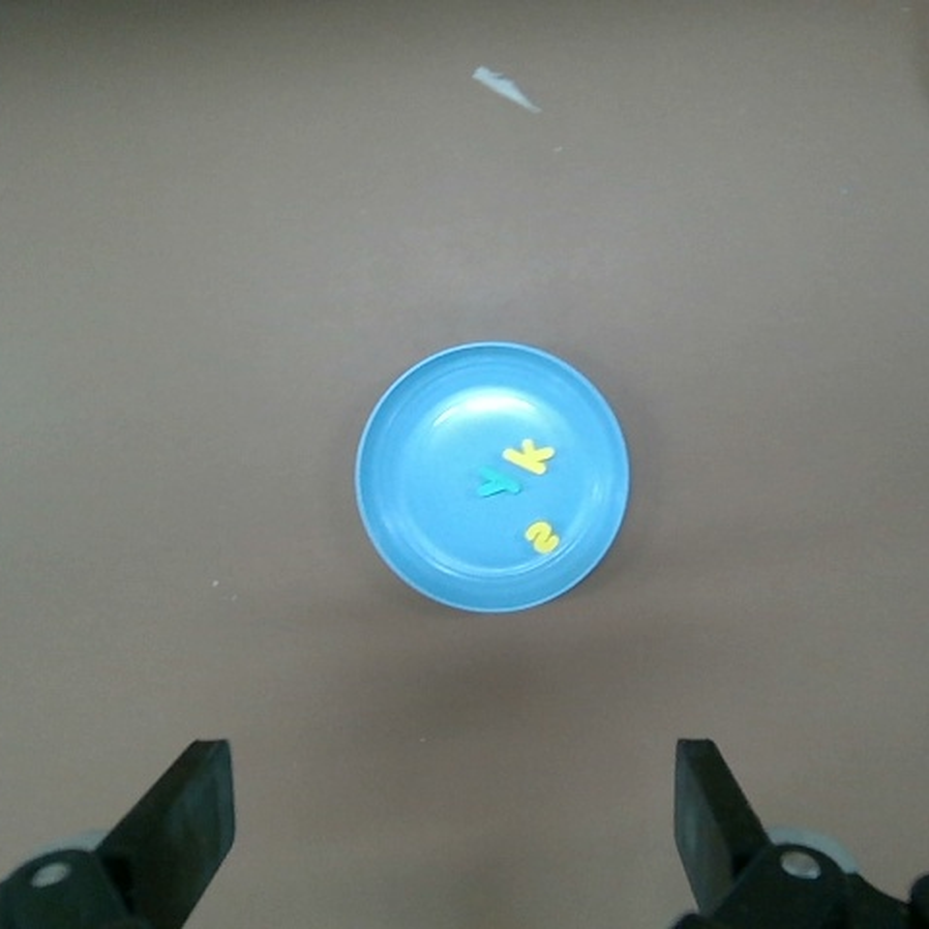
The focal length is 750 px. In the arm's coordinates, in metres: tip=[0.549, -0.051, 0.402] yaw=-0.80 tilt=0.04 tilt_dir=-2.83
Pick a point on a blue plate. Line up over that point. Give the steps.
Blue plate: at (442, 525)
Spot straight below the gripper: (498, 492)
Gap right in the picture ≈ -0.042 m
Gap up in the picture ≈ -0.025 m
Picture right, in the arm's axes = (cos(yaw), sin(yaw)) = (cos(-0.80), sin(-0.80)) = (0.697, -0.717)
Picture up, in the arm's axes = (-sin(yaw), cos(yaw)) = (0.717, 0.697)
Move = gap right × picture right + gap up × picture up = -0.042 × (0.697, -0.717) + (-0.025) × (0.717, 0.697) = (-0.047, 0.013) m
Goal = tip + move = (0.549, -0.051) + (-0.047, 0.013) = (0.502, -0.038) m
Length of the move = √((-0.047)² + 0.013²) = 0.049 m
Lined up to begin with (within 0.02 m)? 0.049 ≥ 0.02, so no
